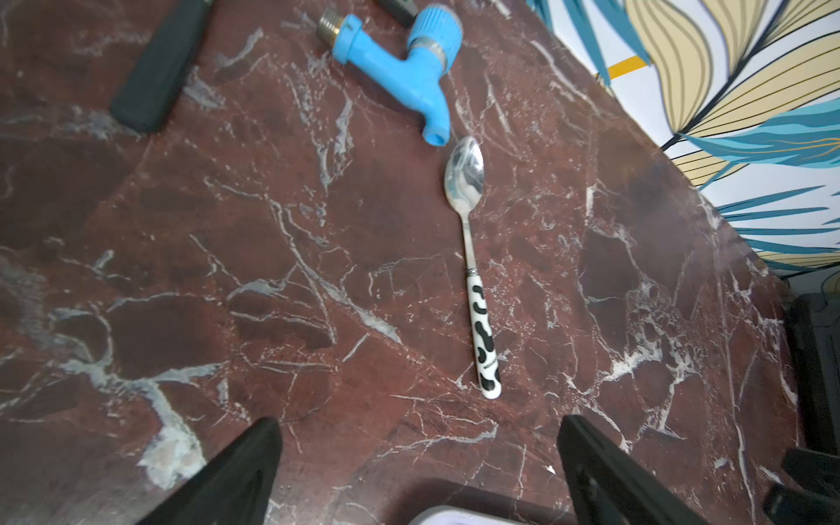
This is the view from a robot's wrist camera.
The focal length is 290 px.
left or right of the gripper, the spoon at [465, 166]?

right

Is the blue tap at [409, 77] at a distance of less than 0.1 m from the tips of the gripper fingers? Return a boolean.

False

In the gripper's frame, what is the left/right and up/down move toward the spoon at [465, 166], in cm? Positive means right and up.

[3, 5]

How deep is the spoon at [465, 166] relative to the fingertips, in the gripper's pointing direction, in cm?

17

